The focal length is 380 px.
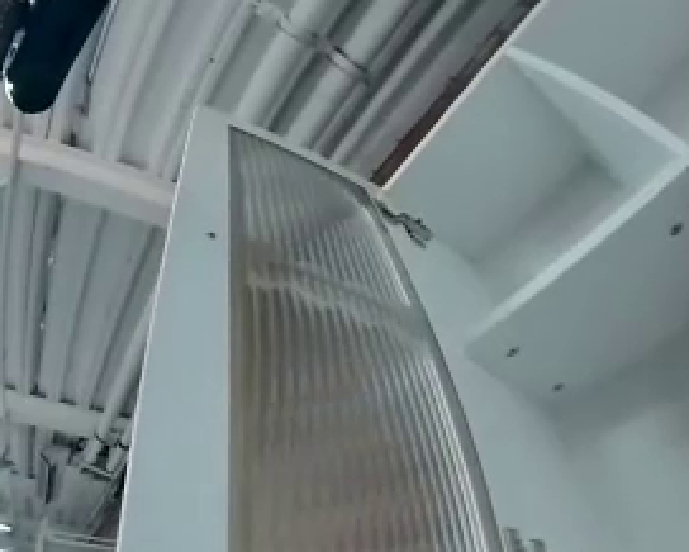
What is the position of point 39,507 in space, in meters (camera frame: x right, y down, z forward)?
(-2.790, 2.042, 2.330)

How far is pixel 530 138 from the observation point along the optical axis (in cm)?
58.1

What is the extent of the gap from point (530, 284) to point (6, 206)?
1811 mm

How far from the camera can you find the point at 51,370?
1932 millimetres

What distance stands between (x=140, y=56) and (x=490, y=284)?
4.388 ft

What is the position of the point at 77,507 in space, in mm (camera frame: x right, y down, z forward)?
(-2378, 2028, 2446)

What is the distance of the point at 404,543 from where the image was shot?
16.1 centimetres

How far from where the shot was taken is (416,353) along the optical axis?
29.4cm

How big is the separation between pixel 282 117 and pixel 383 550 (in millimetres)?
1215

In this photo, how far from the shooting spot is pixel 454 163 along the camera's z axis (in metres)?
0.581

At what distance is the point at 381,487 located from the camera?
0.579ft

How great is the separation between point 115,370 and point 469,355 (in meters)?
2.342

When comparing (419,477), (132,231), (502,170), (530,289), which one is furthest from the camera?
(132,231)

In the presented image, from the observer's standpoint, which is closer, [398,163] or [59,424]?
[398,163]

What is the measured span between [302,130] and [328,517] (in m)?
1.164

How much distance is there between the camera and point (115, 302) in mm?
1789

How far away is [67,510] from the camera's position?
2397 mm

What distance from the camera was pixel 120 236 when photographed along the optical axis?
160.3cm

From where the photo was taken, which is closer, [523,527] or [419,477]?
[419,477]

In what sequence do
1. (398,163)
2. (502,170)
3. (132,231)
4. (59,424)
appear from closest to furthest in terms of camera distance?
(502,170), (398,163), (132,231), (59,424)

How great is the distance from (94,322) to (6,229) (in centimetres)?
72.1

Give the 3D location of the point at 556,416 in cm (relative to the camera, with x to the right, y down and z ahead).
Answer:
(27.4, 15.5, 46.3)
